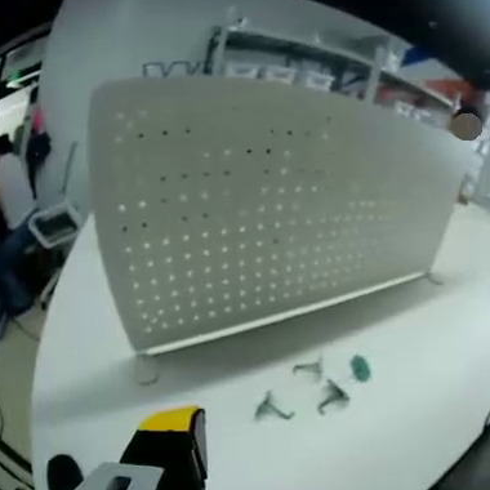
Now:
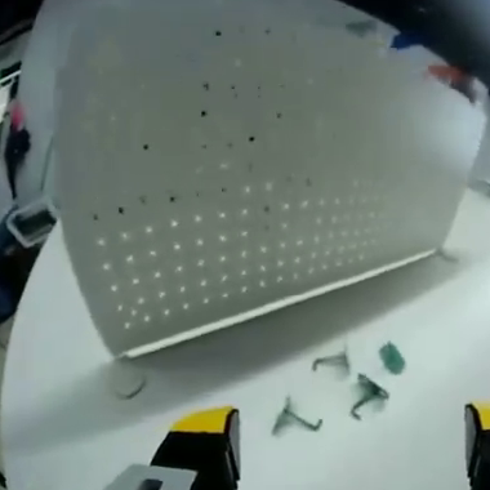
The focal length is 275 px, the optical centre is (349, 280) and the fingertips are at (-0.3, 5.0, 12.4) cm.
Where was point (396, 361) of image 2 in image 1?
[363, 371]
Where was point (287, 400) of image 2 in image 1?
[267, 394]
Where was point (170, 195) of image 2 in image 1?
[186, 216]
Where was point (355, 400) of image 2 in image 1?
[322, 399]
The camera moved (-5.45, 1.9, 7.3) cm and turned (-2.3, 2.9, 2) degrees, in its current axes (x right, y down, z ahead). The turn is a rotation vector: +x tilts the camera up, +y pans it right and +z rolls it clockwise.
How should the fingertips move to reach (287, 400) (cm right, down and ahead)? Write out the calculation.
Match in image 1: (267, 394)
Lens distortion: too large to triangulate
Depth ≈ 26.6 cm
Right of the camera ≈ -6.5 cm
Down from the camera ≈ 12.7 cm
From the fingertips = (right, down, depth) − fingertips = (-6.5, 12.7, 26.6) − (-0.3, 5.0, 12.4) = (-6.2, 7.7, 14.2) cm
Between the fingers? no
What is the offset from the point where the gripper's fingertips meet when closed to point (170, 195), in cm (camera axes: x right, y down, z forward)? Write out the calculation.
Match in image 1: (186, 216)
Lens distortion: too large to triangulate
Depth ≈ 20.2 cm
Right of the camera ≈ -16.2 cm
Down from the camera ≈ -7.7 cm
From the fingertips = (right, down, depth) − fingertips = (-16.2, -7.7, 20.2) − (-0.3, 5.0, 12.4) = (-15.9, -12.7, 7.8) cm
Between the fingers? no
